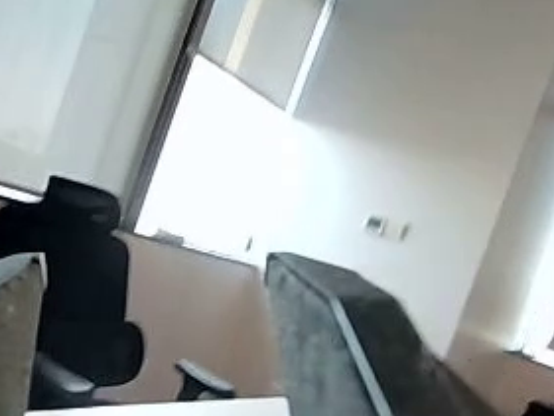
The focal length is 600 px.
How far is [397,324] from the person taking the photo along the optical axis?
73 millimetres

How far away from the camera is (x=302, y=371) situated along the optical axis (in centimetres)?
8.2

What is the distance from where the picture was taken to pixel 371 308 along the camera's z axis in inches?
2.93

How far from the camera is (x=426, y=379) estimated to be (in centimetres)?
6.6

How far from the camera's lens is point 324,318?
2.92 inches

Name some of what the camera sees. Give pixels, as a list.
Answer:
- black office chair [75,292]
